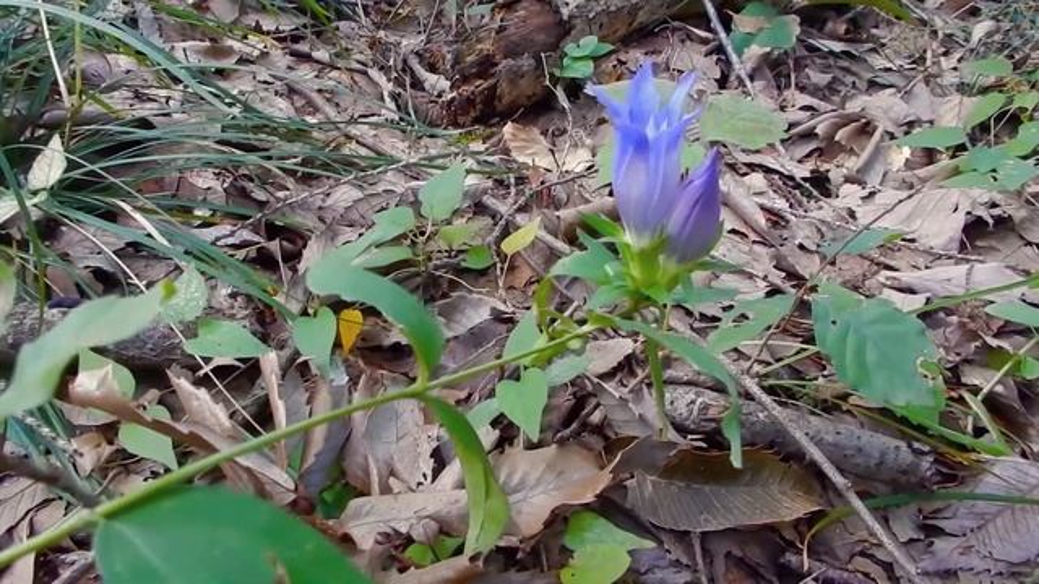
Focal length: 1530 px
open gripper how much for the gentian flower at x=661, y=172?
Approx. 2.6 cm
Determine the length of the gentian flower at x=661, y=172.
Approx. 4.6 cm
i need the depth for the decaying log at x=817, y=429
Approx. 43.8 cm
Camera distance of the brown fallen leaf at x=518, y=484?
Approx. 41.2 cm
